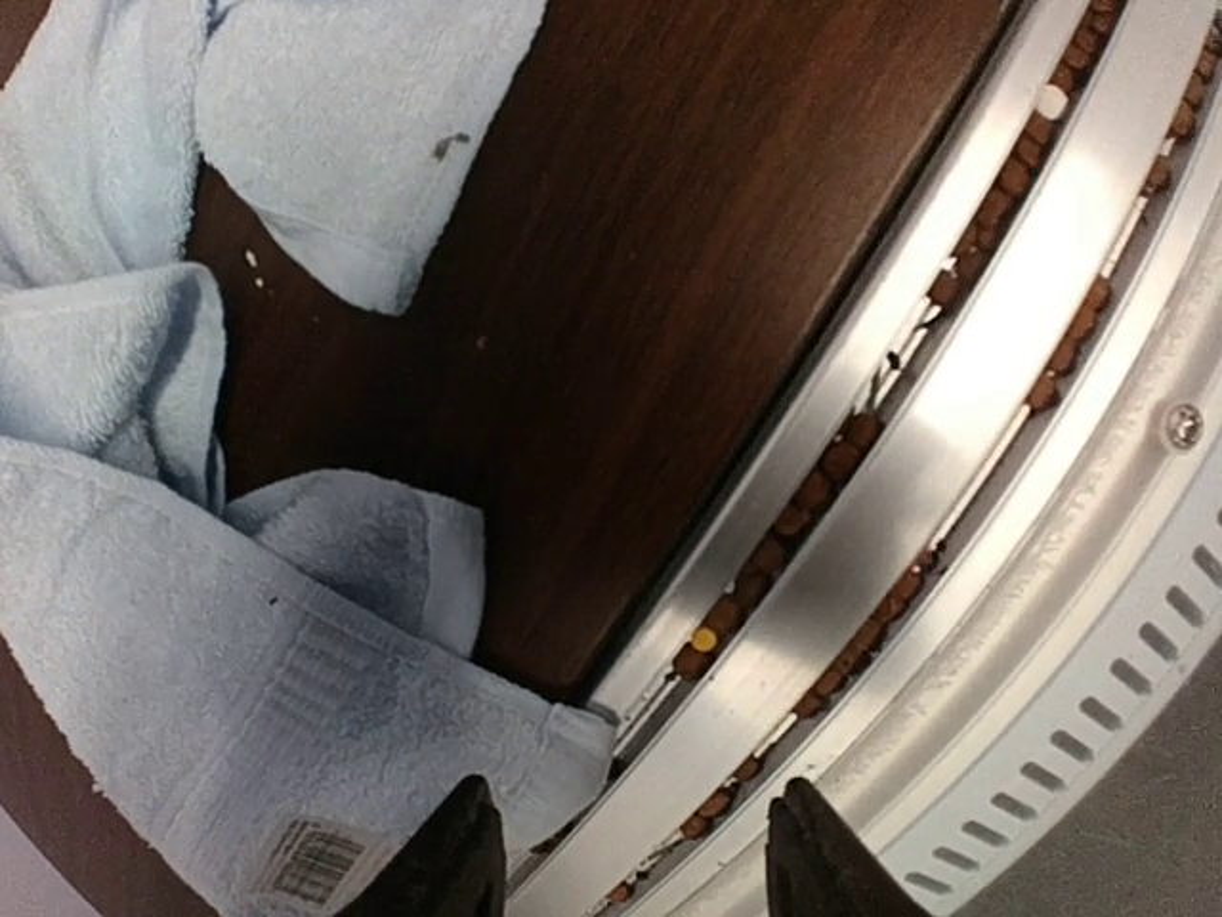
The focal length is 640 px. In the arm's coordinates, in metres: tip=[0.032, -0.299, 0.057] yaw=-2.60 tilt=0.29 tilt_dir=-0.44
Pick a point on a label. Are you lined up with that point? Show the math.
Label: at (308, 856)
Going straight down, the gripper lands at: (669, 673)
Error right in the picture ≈ -0.067 m
Error up in the picture ≈ -0.026 m
Picture right, in the arm's axes = (cos(yaw), sin(yaw)) = (cos(-2.60), sin(-2.60)) = (-0.857, -0.516)
Picture up, in the arm's axes = (-sin(yaw), cos(yaw)) = (0.516, -0.857)
Move = error right * picture right + error up * picture up = -0.067 * (-0.857, -0.516) + (-0.026) * (0.516, -0.857) = (0.044, 0.057) m
Target = tip + move = (0.032, -0.299) + (0.044, 0.057) = (0.076, -0.242) m
Length of the move = sqrt(0.044^2 + 0.057^2) = 0.072 m
Lined up (within 0.02 m)? 0.072 >= 0.02, so no
